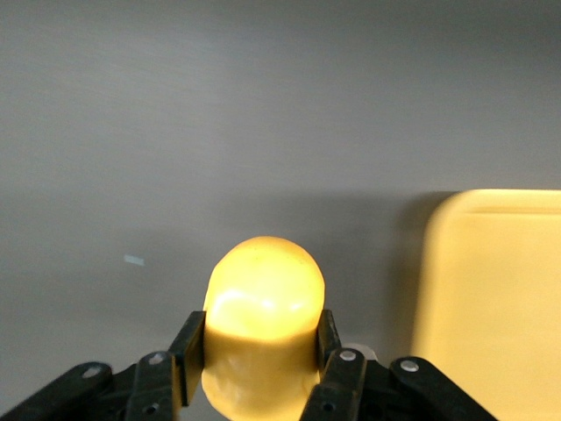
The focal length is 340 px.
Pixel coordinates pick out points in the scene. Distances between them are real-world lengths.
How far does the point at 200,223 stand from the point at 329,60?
0.163m

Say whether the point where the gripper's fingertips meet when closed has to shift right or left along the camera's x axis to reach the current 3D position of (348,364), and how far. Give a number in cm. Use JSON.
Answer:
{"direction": "right", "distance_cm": 3.2}

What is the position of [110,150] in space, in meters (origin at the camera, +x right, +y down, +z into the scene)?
(-0.136, -0.050, 0.266)

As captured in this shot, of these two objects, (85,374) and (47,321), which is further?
(47,321)

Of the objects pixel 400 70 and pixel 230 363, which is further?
pixel 400 70

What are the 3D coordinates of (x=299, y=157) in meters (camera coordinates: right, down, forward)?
(0.013, -0.045, 0.272)

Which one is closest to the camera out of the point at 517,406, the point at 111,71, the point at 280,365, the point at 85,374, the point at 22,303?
the point at 85,374

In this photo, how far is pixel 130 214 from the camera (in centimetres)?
27.6

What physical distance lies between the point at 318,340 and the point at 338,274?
0.501ft

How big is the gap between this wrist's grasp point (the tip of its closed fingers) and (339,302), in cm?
14.6

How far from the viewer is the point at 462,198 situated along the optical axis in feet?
0.840

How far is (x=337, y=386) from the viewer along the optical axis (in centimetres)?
9.4

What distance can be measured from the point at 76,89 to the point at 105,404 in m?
0.241

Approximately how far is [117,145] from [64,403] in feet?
0.702

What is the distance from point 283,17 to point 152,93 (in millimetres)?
114

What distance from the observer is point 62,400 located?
0.094 meters

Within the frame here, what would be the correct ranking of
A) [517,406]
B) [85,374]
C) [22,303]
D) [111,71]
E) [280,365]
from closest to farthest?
[85,374] < [280,365] < [111,71] < [22,303] < [517,406]

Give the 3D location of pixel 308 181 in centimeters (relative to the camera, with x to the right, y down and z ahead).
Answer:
(2.0, -2.6, 27.6)

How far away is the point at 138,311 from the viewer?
0.292 m

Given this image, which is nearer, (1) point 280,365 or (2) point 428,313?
(1) point 280,365

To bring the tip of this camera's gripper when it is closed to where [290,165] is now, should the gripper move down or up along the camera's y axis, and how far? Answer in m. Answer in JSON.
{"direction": "up", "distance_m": 0.102}

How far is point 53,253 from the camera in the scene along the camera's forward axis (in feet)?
0.918

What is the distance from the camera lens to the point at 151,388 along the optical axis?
9.4 cm

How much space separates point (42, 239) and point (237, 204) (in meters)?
0.163

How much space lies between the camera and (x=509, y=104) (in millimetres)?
270

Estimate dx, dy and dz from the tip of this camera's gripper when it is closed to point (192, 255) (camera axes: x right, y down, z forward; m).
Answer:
(-0.066, -0.028, 0.120)

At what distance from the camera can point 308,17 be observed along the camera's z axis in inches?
9.97
